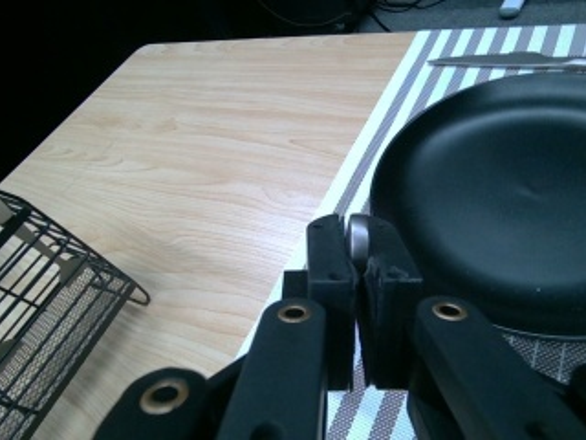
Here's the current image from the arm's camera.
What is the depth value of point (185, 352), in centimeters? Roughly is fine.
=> 30cm.
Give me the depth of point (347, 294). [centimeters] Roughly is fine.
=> 8cm.
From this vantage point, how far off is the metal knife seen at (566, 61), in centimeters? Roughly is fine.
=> 32cm.
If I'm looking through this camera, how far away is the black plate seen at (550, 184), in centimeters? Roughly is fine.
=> 26cm.
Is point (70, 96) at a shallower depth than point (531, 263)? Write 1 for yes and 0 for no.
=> 0
